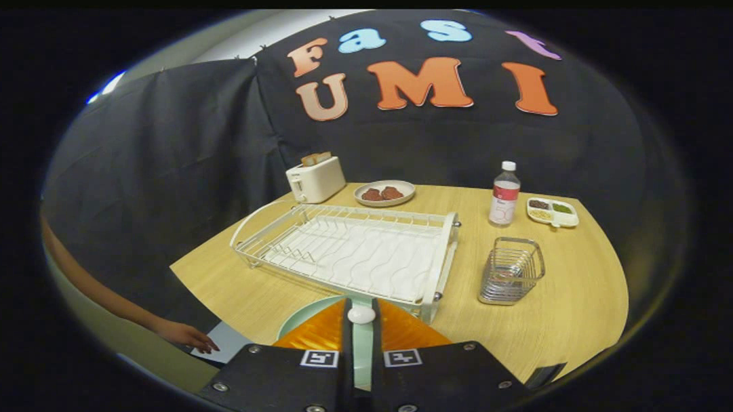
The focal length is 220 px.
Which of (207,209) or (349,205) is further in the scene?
(207,209)

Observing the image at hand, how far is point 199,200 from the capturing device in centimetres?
89.2

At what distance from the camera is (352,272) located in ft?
1.37

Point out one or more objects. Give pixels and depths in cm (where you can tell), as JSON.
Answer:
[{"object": "white wire dish rack", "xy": [349, 251]}, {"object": "wooden table", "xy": [566, 312]}, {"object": "grey sheet", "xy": [229, 339]}, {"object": "white toaster", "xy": [315, 179], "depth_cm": 71.7}, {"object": "small metal wire basket", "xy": [511, 271]}, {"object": "clear bottle", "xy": [504, 195]}]

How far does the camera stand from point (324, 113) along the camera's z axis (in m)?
0.95

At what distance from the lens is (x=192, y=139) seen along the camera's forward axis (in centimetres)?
79.2

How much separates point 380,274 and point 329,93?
2.921ft

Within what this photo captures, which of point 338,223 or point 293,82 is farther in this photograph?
point 293,82

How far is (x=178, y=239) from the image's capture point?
2.631 ft

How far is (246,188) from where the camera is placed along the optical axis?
1120 mm

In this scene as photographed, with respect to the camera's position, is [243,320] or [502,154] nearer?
[243,320]

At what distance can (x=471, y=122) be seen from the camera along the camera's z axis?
67.4cm

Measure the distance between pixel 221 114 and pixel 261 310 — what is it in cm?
109.4

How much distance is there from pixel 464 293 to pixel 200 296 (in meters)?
0.61

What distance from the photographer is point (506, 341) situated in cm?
21.7

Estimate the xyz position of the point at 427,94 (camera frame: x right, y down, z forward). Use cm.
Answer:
(22.4, -47.0, 69.4)

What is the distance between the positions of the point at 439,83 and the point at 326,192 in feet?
2.03

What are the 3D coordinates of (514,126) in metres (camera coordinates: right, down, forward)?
(0.513, -0.329, 0.595)
